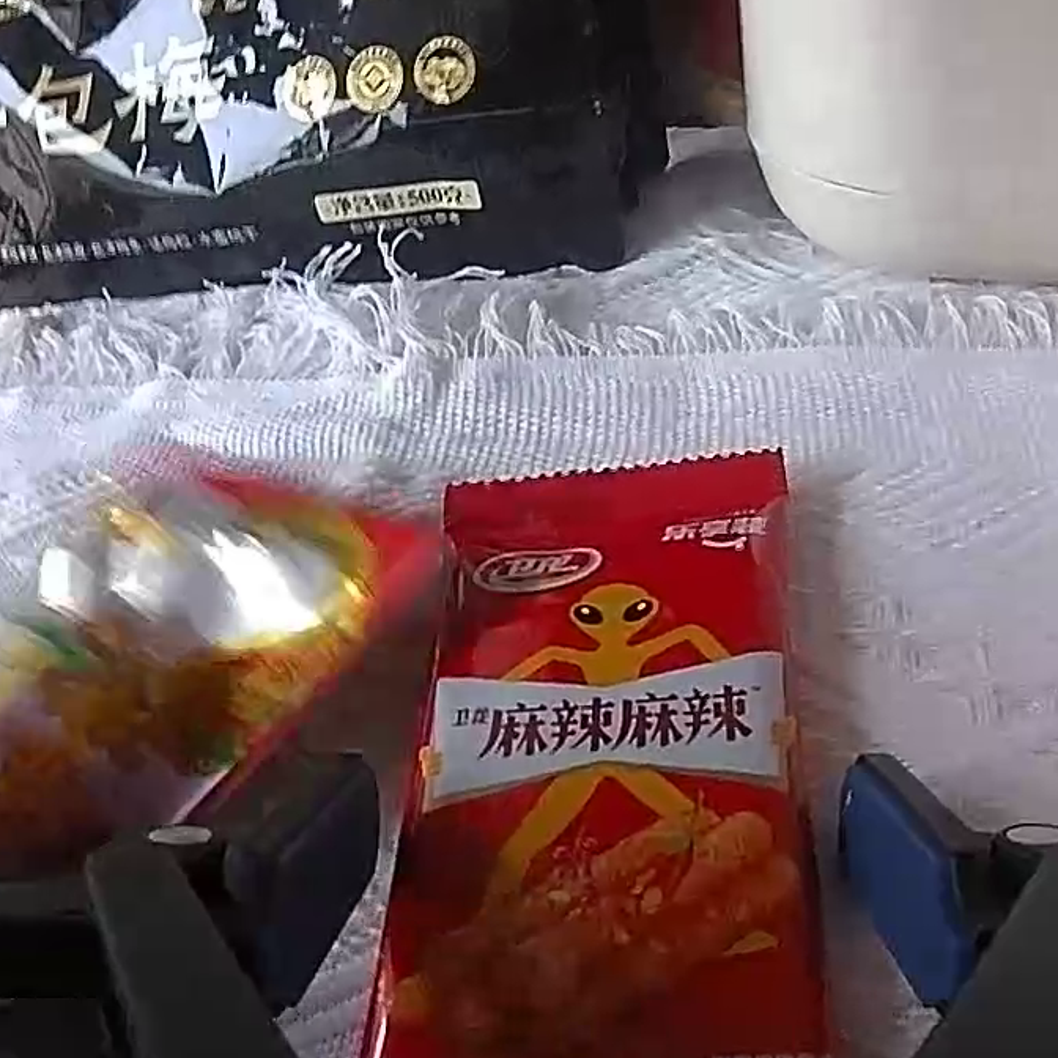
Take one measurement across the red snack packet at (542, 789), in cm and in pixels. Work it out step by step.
Physical span ~ 5.4 cm
Edge pixels: (409, 798), (788, 775)
Span in the image = sqrt((788 - 409)**2 + (798 - 775)**2) = 380 px
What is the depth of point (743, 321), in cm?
26.3
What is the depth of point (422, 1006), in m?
0.140
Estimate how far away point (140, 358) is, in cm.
30.1
